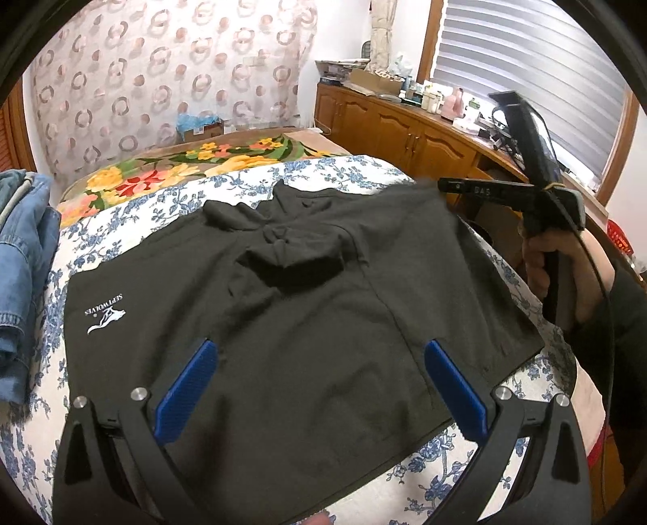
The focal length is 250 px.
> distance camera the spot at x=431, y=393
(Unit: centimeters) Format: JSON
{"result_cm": 14.2}
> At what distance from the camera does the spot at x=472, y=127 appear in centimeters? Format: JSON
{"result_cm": 100.4}
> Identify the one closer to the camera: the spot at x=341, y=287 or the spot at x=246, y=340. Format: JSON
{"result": "spot at x=246, y=340"}
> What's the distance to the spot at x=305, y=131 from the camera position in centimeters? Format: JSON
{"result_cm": 131.5}
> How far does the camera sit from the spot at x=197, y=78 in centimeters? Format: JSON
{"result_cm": 123.9}
